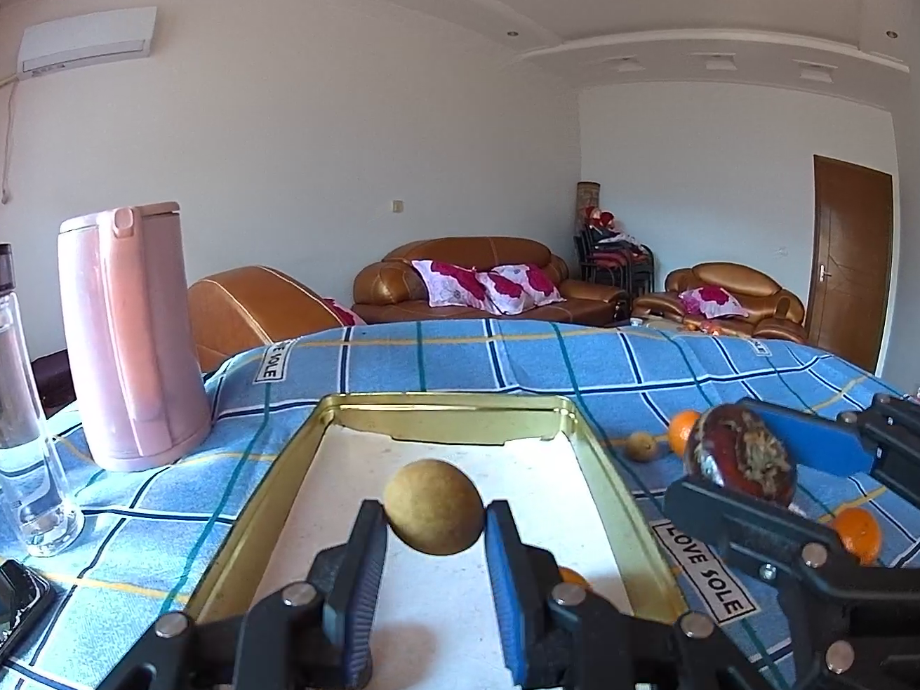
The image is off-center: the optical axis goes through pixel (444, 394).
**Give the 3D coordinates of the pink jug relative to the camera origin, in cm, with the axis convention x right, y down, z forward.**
[-20.8, -8.8, 21.9]

